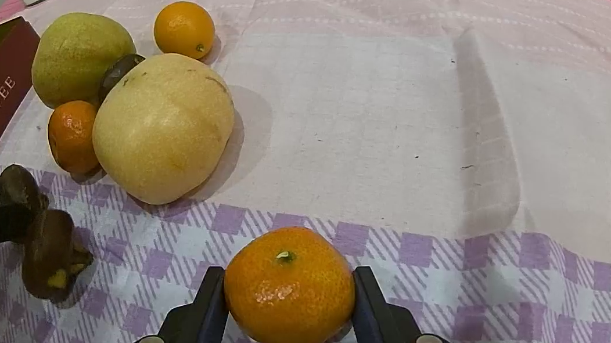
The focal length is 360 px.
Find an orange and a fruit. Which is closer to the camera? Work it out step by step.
Orange: at (288, 282), depth ≈ 9.6 cm
Fruit: at (162, 128), depth ≈ 12.6 cm
Depths: 9.6 < 12.6
Closer to the camera: orange
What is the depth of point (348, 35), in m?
0.19
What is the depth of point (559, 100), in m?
0.14
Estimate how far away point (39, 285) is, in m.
0.12
